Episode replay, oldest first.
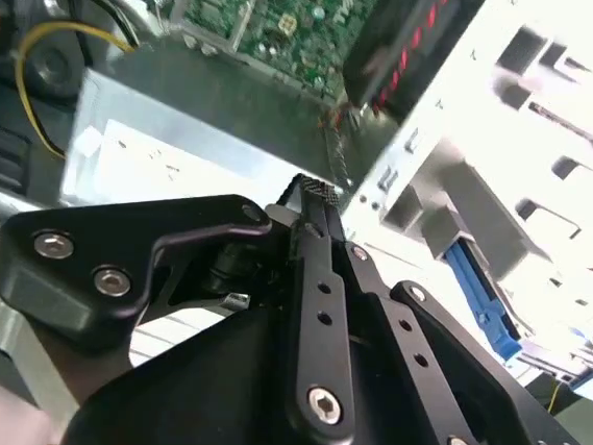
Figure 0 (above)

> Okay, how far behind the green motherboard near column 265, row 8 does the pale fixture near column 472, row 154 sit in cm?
6.9
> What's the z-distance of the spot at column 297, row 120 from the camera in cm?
27.2
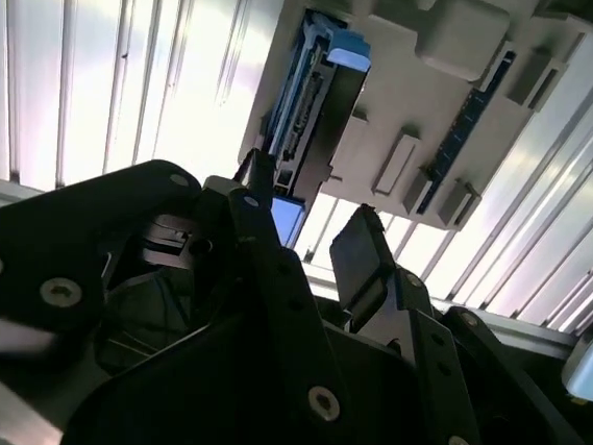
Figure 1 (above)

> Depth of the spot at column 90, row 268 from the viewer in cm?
6.9
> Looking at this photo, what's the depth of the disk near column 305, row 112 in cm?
17.9
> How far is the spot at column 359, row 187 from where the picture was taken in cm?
36.0
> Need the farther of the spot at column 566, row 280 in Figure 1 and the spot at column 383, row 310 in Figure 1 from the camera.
spot at column 566, row 280 in Figure 1
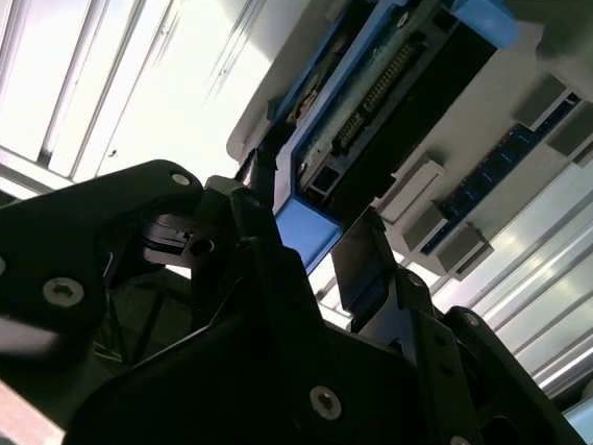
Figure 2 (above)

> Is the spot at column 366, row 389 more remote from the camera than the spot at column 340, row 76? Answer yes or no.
No
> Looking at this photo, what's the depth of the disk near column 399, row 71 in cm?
11.9
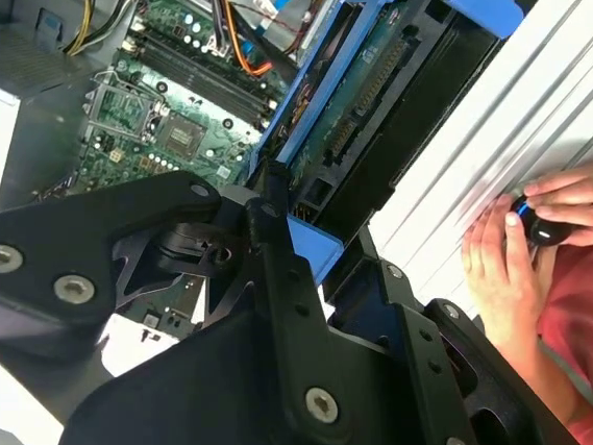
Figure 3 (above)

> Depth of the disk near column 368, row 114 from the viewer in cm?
11.7
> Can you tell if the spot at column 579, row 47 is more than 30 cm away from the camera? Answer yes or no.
Yes
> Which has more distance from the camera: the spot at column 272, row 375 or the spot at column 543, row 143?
spot at column 543, row 143
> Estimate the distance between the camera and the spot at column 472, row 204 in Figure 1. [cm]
34.7
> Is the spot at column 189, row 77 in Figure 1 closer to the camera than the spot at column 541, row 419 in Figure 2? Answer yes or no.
No
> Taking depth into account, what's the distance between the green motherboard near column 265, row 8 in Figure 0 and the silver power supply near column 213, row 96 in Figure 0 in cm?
10.7
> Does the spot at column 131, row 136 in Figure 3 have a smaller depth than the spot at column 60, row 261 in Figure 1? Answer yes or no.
No
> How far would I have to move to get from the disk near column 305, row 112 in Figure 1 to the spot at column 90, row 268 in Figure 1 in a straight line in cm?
12.9
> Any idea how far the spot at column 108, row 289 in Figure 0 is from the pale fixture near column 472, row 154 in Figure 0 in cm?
35.7
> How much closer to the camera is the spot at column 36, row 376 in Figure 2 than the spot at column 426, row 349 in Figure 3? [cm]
2.9
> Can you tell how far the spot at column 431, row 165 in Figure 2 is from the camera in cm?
28.0
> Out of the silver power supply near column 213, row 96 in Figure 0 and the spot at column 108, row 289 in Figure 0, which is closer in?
spot at column 108, row 289 in Figure 0
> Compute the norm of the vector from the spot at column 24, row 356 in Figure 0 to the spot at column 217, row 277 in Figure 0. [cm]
4.6
